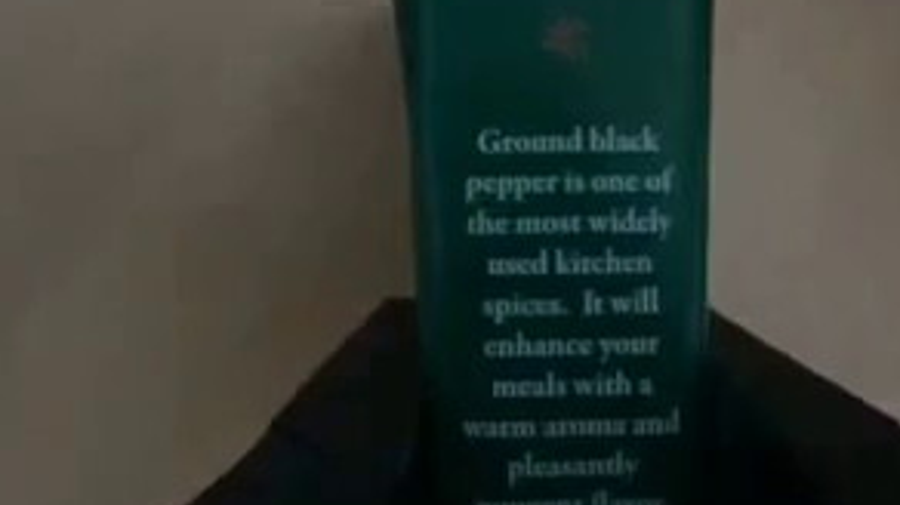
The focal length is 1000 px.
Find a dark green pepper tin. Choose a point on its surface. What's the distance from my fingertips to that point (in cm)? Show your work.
Where the fingertips would meet: at (567, 349), depth ≈ 11.0 cm
Dark green pepper tin: at (553, 198), depth ≈ 8.5 cm
Ahead = object depth - fingertip depth = 8.5 - 11.0 = -2.5 cm
Right of the fingertips ≈ -0.3 cm
Down from the fingertips ≈ -1.7 cm
Distance = √(ahead² + right² + down²) = √((-2.5)² + (-0.3)² + (-1.7)²) = 3.0 cm
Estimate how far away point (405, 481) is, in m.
0.07
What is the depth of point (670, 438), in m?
0.09
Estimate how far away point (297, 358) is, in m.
0.14
